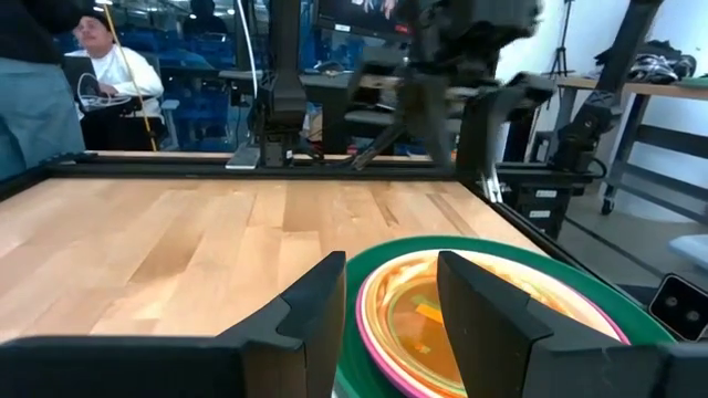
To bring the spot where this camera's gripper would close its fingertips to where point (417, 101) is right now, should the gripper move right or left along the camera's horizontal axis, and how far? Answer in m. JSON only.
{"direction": "right", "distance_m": 0.039}

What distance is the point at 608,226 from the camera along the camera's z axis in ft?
8.34

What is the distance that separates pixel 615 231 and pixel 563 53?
63.39 inches

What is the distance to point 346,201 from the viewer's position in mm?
563

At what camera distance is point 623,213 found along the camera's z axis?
2.78m

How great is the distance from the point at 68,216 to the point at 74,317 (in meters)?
0.23

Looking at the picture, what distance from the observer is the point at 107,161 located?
0.63 m

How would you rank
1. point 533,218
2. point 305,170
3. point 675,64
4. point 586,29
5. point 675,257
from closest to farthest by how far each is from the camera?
point 305,170 → point 533,218 → point 675,64 → point 675,257 → point 586,29

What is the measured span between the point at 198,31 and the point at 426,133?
3.35m

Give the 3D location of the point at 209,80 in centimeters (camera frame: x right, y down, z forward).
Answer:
(-129.7, -107.7, 313.2)

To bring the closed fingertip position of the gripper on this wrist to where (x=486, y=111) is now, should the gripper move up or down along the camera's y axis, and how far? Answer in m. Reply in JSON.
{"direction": "up", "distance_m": 0.100}

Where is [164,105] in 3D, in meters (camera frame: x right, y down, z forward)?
(-1.239, -0.624, 2.285)

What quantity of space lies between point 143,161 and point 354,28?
25.64 inches

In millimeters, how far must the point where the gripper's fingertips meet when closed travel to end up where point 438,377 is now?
151

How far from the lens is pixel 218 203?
522 millimetres

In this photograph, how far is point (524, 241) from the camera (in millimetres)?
478

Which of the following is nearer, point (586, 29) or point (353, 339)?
point (353, 339)

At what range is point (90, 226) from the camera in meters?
0.44

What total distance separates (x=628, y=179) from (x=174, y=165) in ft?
9.74

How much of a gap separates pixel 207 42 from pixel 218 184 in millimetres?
2976

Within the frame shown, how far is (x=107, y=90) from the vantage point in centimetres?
181.7

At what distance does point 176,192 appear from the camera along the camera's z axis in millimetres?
551

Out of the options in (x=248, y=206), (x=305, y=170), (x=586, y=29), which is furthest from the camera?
(x=586, y=29)

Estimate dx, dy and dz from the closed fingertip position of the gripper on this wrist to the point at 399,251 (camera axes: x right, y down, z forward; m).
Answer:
(0.031, 0.028, 0.236)

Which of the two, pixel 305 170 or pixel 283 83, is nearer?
pixel 283 83

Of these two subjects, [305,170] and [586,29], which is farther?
[586,29]

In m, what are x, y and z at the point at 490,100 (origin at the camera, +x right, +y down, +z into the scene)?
(0.117, -0.090, 0.312)
